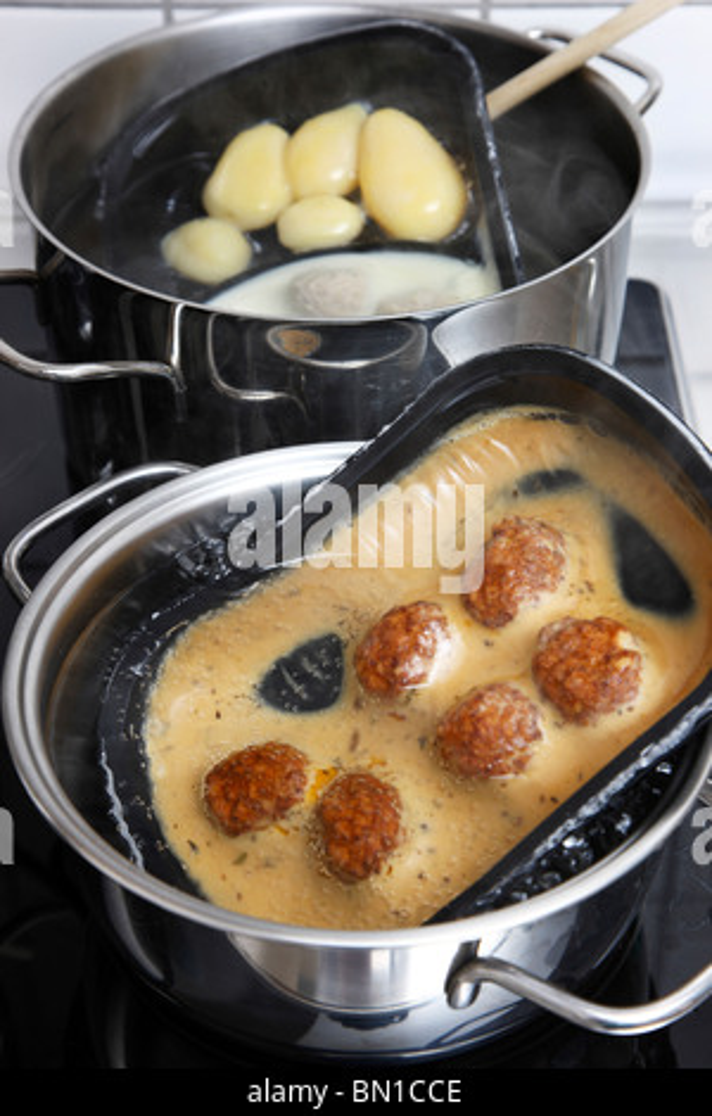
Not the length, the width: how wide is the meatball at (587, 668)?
About 3.5 cm

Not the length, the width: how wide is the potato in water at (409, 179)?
About 4.1 cm

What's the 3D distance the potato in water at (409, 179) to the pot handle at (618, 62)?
About 9.7 cm

